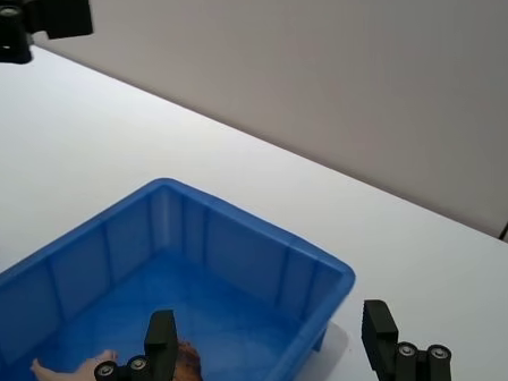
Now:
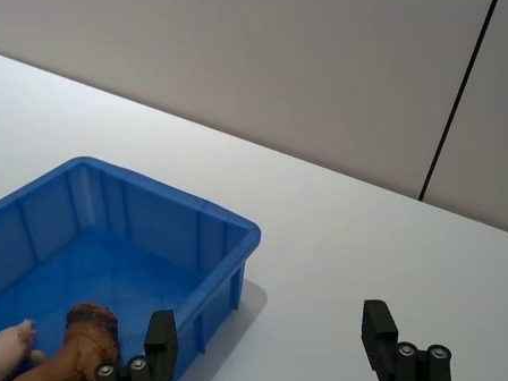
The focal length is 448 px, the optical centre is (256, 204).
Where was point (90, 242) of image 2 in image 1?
[164, 264]
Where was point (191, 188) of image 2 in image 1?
[262, 212]
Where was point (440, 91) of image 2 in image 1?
out of view
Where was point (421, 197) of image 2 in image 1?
[502, 237]
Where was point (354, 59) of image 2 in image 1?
[445, 88]
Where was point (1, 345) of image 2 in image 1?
[86, 378]
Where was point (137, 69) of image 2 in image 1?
[207, 82]
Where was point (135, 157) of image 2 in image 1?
[204, 173]
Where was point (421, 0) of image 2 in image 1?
out of view
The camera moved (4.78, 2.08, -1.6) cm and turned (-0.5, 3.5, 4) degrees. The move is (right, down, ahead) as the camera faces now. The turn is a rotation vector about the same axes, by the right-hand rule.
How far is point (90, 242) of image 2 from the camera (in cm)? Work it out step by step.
In image 1: (164, 264)
Lens distortion: small
With the camera's turn undone = (164, 264) rotated by (0.5, -3.5, -4) degrees = (140, 268)
Parallax in x = 140 - 90 = 50 px
Pixels from centre = 140 - 256 = -116 px
Depth = (focal length × move right - pixels from centre × move ahead) / parallax = (448 × 4.78 - (-116) × (-1.6)) / 50 = (2141.44 - 185.6) / 50 = 1955.84 / 50 = 39.1 cm
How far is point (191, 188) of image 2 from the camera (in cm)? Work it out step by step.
In image 1: (262, 212)
Lens distortion: small
With the camera's turn undone = (262, 212) rotated by (0.5, -3.5, -4) degrees = (235, 209)
Parallax in x = 235 - 191 = 44 px
Pixels from centre = 235 - 256 = -21 px
Depth = (focal length × move right - pixels from centre × move ahead) / parallax = (448 × 4.78 - (-21) × (-1.6)) / 44 = (2141.44 - 33.6) / 44 = 2107.84 / 44 = 47.9 cm
